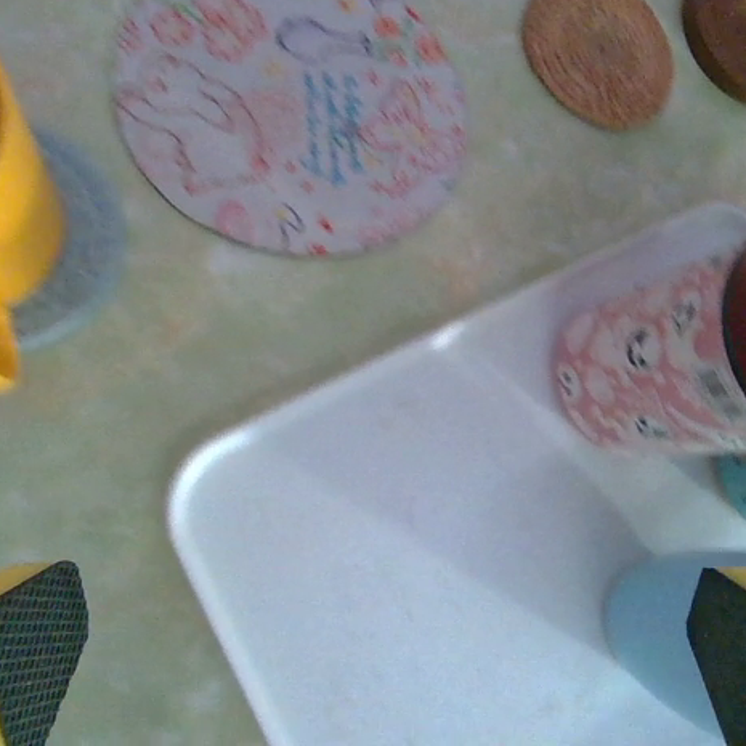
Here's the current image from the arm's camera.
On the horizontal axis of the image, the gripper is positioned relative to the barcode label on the left.
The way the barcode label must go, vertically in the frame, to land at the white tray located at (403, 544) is down.
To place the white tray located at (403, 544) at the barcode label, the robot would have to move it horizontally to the right in the image.
